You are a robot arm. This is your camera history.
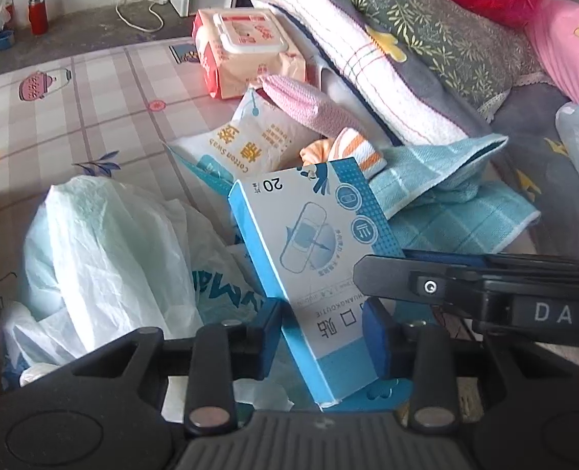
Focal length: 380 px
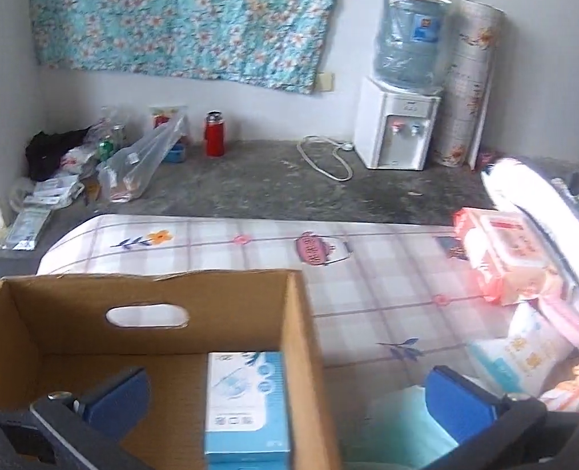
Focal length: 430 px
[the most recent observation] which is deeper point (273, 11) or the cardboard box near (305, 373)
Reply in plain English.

Between point (273, 11) and the cardboard box near (305, 373), the one lying at greater depth is point (273, 11).

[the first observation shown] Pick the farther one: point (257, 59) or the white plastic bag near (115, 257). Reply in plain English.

Of point (257, 59) and the white plastic bag near (115, 257), the camera is farther from point (257, 59).

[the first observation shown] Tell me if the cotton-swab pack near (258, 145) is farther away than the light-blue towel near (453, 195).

Yep.

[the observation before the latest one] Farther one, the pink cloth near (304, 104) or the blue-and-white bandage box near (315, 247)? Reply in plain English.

Comparing how far the pink cloth near (304, 104) and the blue-and-white bandage box near (315, 247) are from the camera, the farther is the pink cloth.

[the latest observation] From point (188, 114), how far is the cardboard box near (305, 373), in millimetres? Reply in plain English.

Between point (188, 114) and the cardboard box near (305, 373), the distance is 1677 mm.

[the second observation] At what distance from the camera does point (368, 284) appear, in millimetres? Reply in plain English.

The camera sees point (368, 284) at a depth of 538 mm.

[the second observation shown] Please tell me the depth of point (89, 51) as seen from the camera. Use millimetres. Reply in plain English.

In camera coordinates, point (89, 51) has a depth of 1479 mm.

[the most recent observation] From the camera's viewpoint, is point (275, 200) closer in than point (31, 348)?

Nope.

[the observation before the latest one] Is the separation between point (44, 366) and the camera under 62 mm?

Nope.

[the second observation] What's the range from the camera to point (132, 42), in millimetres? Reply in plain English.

From where the picture was taken, point (132, 42) is about 1527 mm away.

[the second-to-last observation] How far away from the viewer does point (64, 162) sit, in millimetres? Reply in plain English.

Relative to the camera, point (64, 162) sits at a depth of 330 mm.

